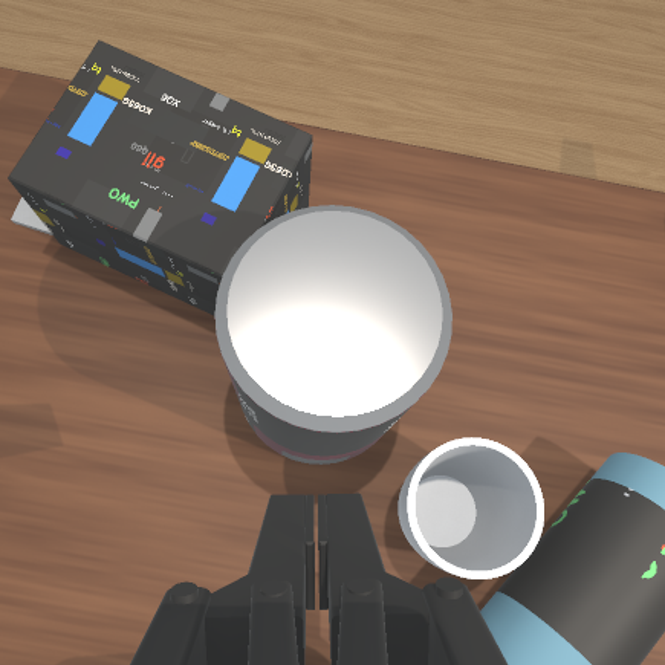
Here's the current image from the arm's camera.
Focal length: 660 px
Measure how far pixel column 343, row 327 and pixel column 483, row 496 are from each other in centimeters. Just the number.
12.8
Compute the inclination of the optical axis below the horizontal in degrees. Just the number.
73
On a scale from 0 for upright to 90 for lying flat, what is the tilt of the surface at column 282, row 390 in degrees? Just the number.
89
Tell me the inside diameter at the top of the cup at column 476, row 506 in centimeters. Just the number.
4.5
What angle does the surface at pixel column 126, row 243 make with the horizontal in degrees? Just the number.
90
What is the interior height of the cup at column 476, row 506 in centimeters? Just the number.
5.7
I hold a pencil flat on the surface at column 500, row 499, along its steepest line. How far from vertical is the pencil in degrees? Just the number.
8
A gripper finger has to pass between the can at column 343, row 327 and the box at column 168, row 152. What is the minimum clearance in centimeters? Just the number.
0.7
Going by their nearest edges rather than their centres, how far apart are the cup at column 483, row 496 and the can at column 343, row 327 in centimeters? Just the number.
1.7
